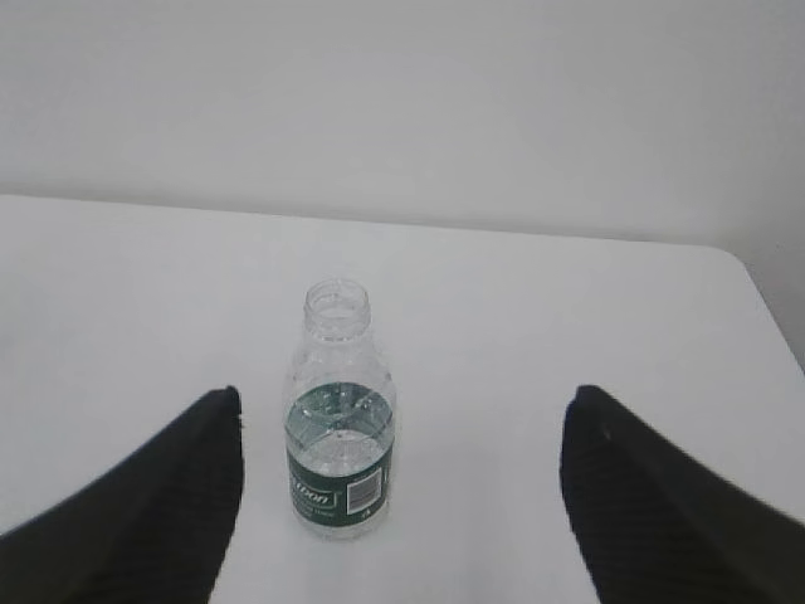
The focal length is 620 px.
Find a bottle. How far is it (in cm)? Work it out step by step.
Pixel: (340, 427)
Endpoints: (284, 407), (395, 407)
Span in the image = 395 − 284 = 111 px
True span ≈ 5.5 cm
Distance = focal length × true span / span in the image = 620 × 5.5 / 111 = 30.7 cm
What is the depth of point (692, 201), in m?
0.597
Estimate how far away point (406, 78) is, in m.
0.528
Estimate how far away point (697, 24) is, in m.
0.486
